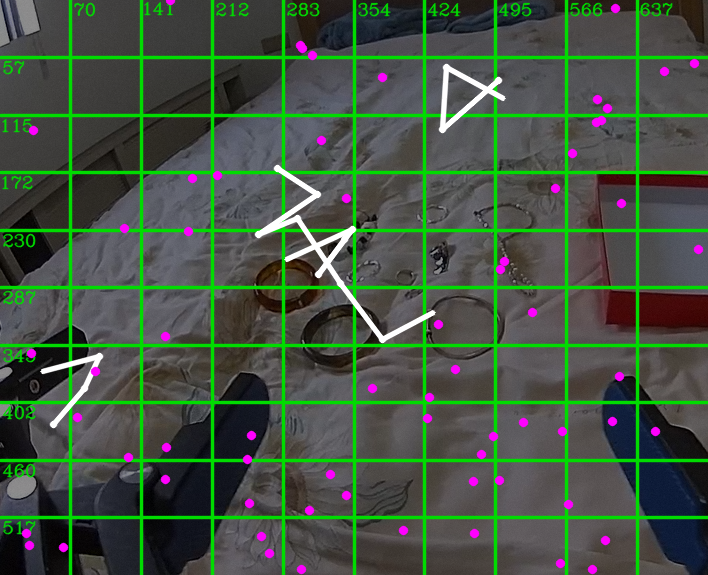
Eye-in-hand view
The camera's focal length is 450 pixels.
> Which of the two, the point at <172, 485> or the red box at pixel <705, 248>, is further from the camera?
the red box at pixel <705, 248>
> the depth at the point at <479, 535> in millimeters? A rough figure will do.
240 millimetres
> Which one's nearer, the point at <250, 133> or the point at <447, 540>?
the point at <447, 540>
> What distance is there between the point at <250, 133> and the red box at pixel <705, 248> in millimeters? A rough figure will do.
1121 millimetres
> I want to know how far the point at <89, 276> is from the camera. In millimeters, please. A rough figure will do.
717 millimetres
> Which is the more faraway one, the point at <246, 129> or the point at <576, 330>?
the point at <246, 129>
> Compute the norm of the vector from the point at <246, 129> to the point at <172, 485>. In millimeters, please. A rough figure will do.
1308 millimetres
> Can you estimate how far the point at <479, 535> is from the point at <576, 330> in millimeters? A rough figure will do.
192 millimetres
